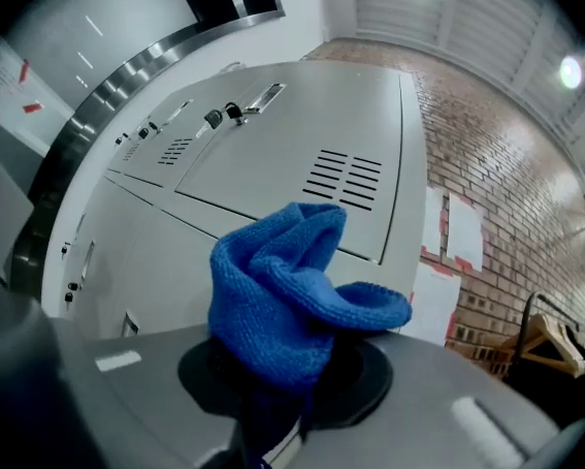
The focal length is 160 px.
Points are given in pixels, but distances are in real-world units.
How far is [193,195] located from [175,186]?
0.160ft

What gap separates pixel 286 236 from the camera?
0.247 ft

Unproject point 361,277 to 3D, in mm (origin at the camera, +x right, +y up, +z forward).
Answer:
(51, -32, 108)

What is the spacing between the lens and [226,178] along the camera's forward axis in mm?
166

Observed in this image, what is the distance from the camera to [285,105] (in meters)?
0.199

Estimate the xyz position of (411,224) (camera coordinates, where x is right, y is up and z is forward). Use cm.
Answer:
(10.0, 0.8, 11.4)

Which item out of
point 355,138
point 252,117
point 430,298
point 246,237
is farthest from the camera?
point 252,117

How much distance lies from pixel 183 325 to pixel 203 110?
39.6 cm

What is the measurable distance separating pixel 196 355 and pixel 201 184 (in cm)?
18.1

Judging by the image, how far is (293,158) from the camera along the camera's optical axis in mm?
157

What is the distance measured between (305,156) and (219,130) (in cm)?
16.4

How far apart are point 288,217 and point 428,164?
0.580 feet

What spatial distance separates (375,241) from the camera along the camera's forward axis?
4.53 inches

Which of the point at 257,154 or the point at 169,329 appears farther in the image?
the point at 257,154

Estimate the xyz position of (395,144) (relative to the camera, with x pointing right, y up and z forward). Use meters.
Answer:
(0.116, 0.101, 0.142)

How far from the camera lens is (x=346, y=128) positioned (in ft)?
0.527

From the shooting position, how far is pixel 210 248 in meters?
0.139

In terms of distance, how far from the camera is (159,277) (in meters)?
0.140

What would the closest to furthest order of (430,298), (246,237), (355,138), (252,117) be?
(246,237) → (430,298) → (355,138) → (252,117)

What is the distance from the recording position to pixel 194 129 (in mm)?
231

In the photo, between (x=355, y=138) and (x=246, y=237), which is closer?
(x=246, y=237)

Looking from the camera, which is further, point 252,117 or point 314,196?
point 252,117

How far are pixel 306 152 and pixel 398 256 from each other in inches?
5.31
